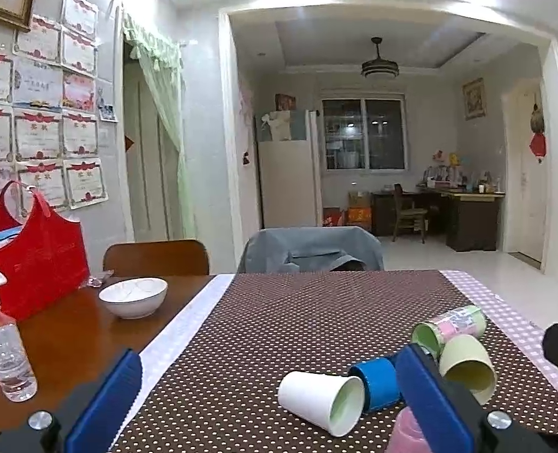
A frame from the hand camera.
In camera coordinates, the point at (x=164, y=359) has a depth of 51 cm.
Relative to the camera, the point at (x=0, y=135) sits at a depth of 79 cm.
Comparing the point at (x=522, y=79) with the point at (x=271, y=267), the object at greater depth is the point at (x=522, y=79).
